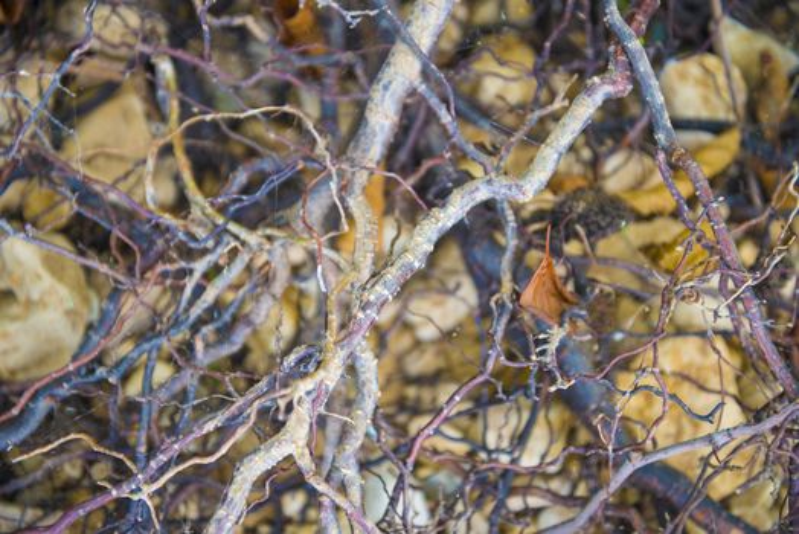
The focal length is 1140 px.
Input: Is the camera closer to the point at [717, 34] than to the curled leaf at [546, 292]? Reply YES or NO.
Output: NO.
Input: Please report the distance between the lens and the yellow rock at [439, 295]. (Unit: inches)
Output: Approximately 19.1 inches.
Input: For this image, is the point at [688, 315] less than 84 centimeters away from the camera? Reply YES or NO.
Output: YES.
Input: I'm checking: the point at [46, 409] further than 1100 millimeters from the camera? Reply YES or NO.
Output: NO.
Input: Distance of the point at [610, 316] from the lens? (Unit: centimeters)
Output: Approximately 47.3 centimeters.
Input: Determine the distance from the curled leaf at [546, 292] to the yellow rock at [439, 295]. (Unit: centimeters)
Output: Approximately 6.1 centimeters.
